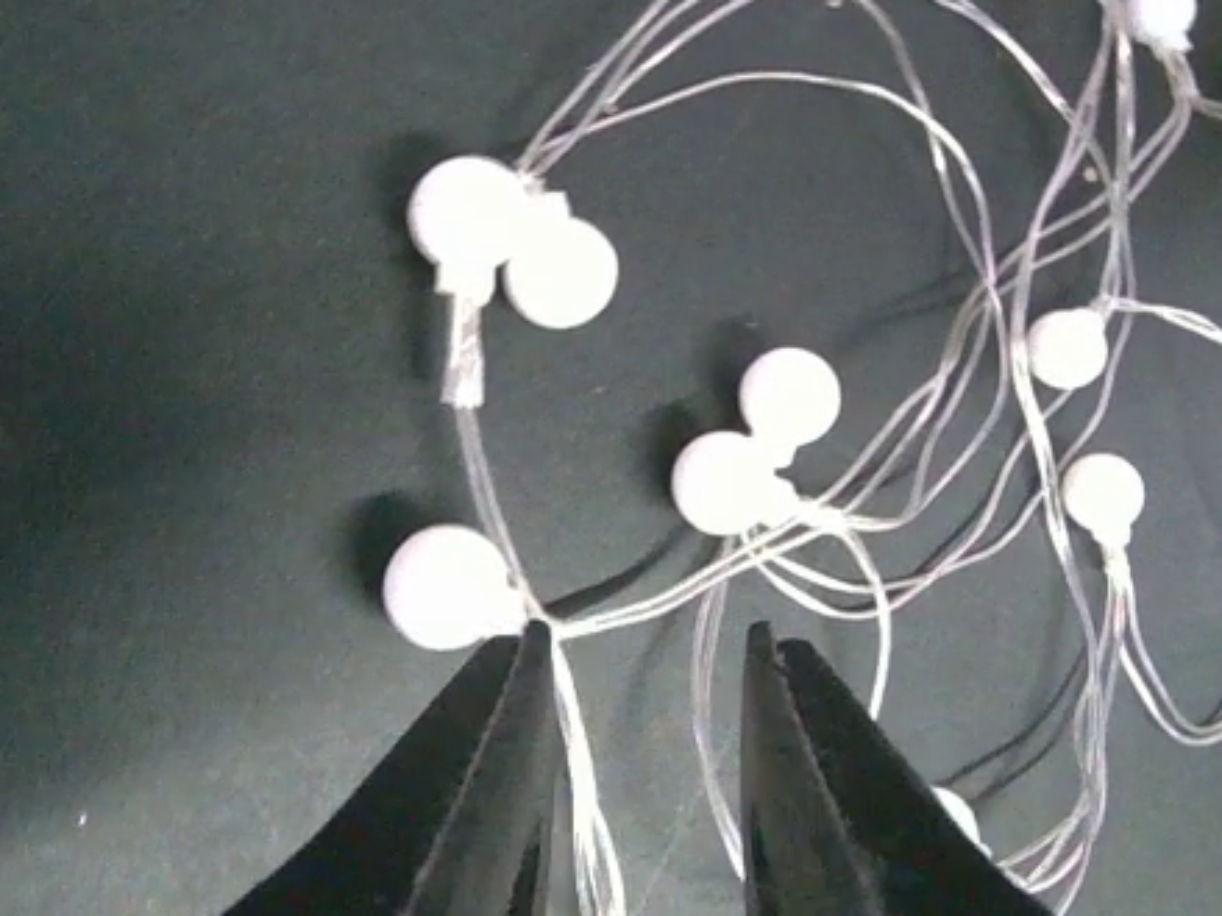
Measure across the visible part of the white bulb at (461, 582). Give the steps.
True size ≈ 1.6 cm
Edge pixels: (385, 608), (507, 568)
Size in the image = √((507 - 385)² + (608 - 568)²) = 128 px
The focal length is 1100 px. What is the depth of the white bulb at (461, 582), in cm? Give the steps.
Distance from the camera = focal length · true size / size in the image = 1100 · 1.6 / 128 = 13.8 cm
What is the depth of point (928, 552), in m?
0.201
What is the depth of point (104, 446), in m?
0.127
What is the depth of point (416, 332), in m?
0.150
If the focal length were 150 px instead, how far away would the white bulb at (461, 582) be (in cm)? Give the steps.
Distance from the camera = focal length · true size / size in the image = 150 · 1.6 / 128 = 1.9 cm
